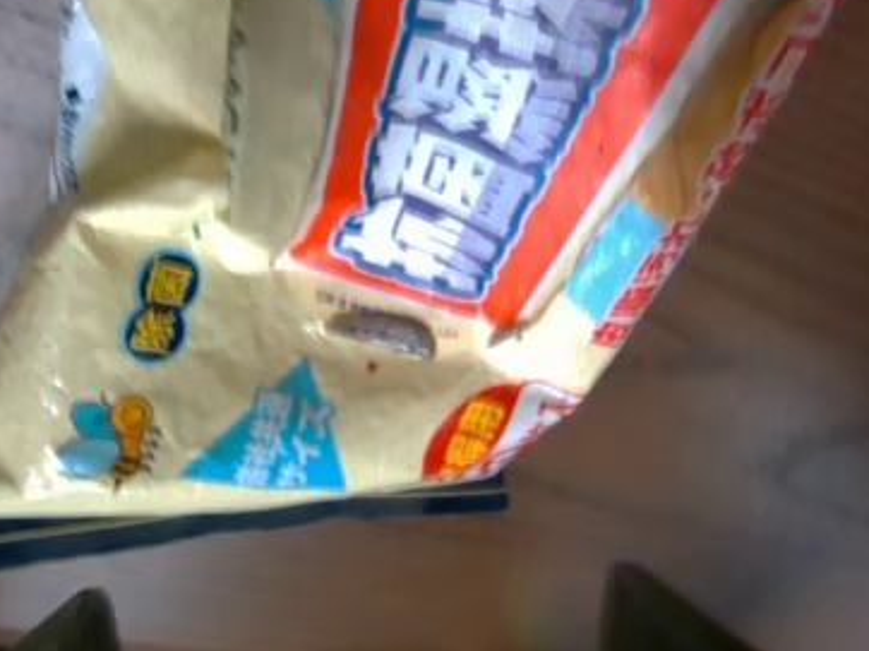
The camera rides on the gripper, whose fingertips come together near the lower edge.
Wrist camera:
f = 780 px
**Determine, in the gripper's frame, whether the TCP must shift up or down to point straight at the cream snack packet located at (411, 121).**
up

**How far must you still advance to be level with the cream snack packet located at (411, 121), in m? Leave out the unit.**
0.043

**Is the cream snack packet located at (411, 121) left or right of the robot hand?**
right

